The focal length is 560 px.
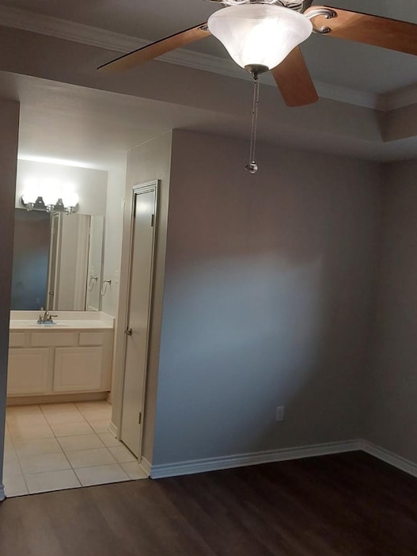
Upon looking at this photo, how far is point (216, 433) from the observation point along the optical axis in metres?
3.99

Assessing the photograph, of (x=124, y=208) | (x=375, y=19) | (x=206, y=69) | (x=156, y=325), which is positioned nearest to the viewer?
(x=375, y=19)

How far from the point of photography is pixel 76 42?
9.40ft

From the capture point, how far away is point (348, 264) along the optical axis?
174 inches

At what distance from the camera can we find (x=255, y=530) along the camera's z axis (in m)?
3.16

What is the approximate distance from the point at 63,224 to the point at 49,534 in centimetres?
339

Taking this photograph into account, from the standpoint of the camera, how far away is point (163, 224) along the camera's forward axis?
3809 millimetres

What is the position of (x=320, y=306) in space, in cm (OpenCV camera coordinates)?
(87, 22, 432)

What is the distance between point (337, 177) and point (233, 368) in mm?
1653

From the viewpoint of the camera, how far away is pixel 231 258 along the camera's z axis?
3950 mm

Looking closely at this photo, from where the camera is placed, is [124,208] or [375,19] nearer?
[375,19]

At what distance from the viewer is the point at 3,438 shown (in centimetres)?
331

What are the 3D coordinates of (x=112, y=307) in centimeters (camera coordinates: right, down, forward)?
(-96, 30, 567)

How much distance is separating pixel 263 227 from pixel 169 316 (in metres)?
0.95

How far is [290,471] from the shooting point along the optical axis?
13.2 ft

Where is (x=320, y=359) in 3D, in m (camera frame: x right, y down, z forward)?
(0.87, 0.64, 4.35)

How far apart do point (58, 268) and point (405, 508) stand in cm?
383

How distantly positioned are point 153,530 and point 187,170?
2.21 meters

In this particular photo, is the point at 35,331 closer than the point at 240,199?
No

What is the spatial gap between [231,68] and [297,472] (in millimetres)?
2764

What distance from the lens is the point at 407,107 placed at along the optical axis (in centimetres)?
358

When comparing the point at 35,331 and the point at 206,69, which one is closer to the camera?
the point at 206,69

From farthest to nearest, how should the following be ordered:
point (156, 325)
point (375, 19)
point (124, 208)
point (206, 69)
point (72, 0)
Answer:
1. point (124, 208)
2. point (156, 325)
3. point (206, 69)
4. point (72, 0)
5. point (375, 19)
